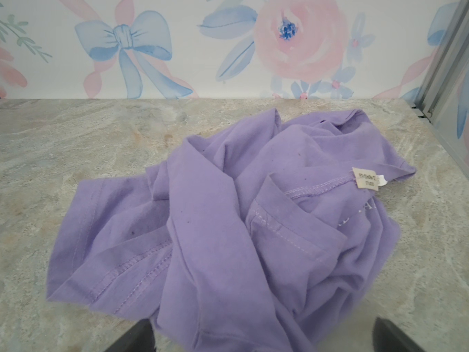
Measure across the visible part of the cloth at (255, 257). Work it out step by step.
True size ≈ 26.8 cm
Endpoints: (50, 257), (388, 257)
Size in pixels = 388 − 50 = 338 px
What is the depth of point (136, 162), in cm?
28.4
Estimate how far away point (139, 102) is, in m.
0.375
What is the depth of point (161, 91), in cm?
41.1
